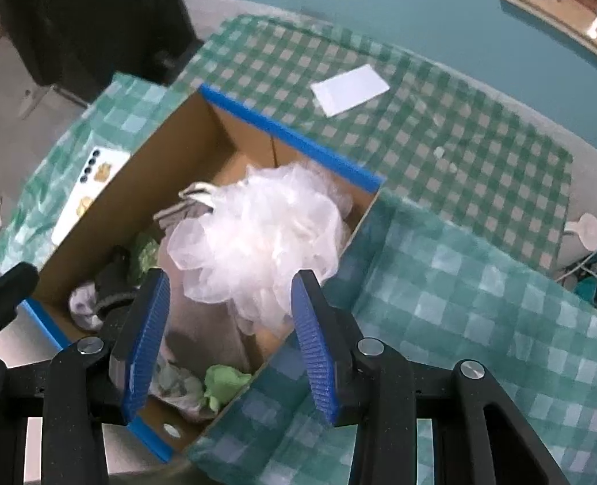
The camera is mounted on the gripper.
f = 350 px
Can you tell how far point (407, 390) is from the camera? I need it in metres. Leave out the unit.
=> 0.072
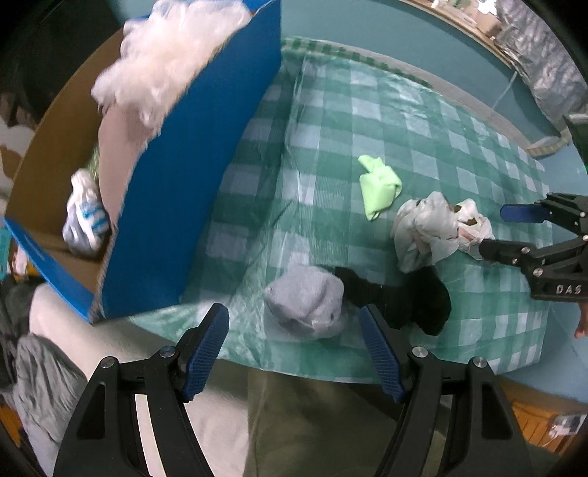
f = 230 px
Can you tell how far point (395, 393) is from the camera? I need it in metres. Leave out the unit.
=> 0.061
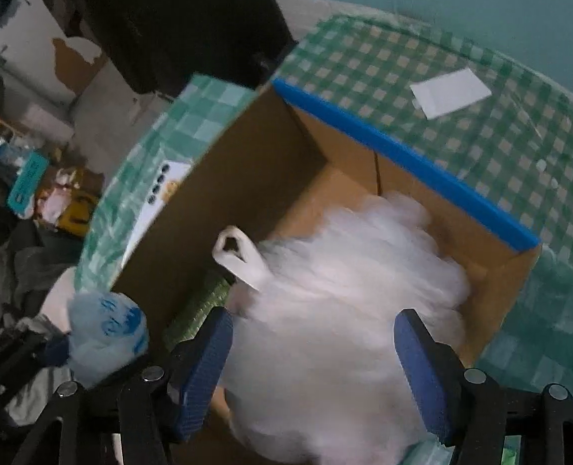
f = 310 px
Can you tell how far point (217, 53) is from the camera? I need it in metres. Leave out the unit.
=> 0.909
